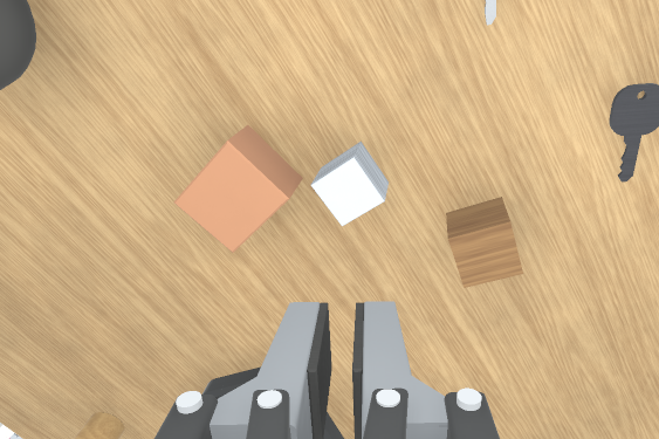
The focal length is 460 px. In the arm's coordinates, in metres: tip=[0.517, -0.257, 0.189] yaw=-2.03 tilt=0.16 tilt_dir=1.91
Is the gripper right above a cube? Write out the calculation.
Cube: at (351, 184)
Spot straight below the gripper: (384, 169)
Gap right in the image ~ -0.014 m
Gap up in the image ~ 0.001 m
Image right, in the arm's axes = (cos(yaw), sin(yaw)) = (cos(-2.03), sin(-2.03)) = (-0.443, -0.896)
Image up, in the arm's axes = (-sin(yaw), cos(yaw)) = (0.896, -0.443)
Move = gap right * image right + gap up * image up = -0.014 * (-0.443, -0.896) + 0.001 * (0.896, -0.443) = (0.007, 0.012) m
Target = tip + move = (0.517, -0.257) + (0.007, 0.012) = (0.524, -0.245) m
Distance to move = sqrt(0.007**2 + 0.012**2) = 0.014 m
Lined up (within 0.02 m)? 0.014 < 0.02, so yes
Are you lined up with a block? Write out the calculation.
Block: at (239, 189)
Spot straight below the gripper: (384, 169)
Gap right in the image ~ -0.070 m
Gap up in the image ~ -0.002 m
Image right, in the arm's axes = (cos(yaw), sin(yaw)) = (cos(-2.03), sin(-2.03)) = (-0.443, -0.896)
Image up, in the arm's axes = (-sin(yaw), cos(yaw)) = (0.896, -0.443)
Move = gap right * image right + gap up * image up = -0.070 * (-0.443, -0.896) + (-0.002) * (0.896, -0.443) = (0.029, 0.064) m
Target = tip + move = (0.517, -0.257) + (0.029, 0.064) = (0.546, -0.193) m
Distance to move = sqrt(0.029**2 + 0.064**2) = 0.070 m
Lined up (within 0.02 m)? 0.070 >= 0.02, so no
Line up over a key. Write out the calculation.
Key: at (636, 119)
Spot straight below the gripper: (384, 169)
Gap right in the image ~ 0.120 m
Gap up in the image ~ 0.028 m
Image right, in the arm's axes = (cos(yaw), sin(yaw)) = (cos(-2.03), sin(-2.03)) = (-0.443, -0.896)
Image up, in the arm's axes = (-sin(yaw), cos(yaw)) = (0.896, -0.443)
Move = gap right * image right + gap up * image up = 0.120 * (-0.443, -0.896) + 0.028 * (0.896, -0.443) = (-0.028, -0.120) m
Target = tip + move = (0.517, -0.257) + (-0.028, -0.120) = (0.489, -0.377) m
Distance to move = sqrt((-0.028)**2 + (-0.120)**2) = 0.123 m
Already lined up (within 0.02 m)? 0.123 >= 0.02, so no
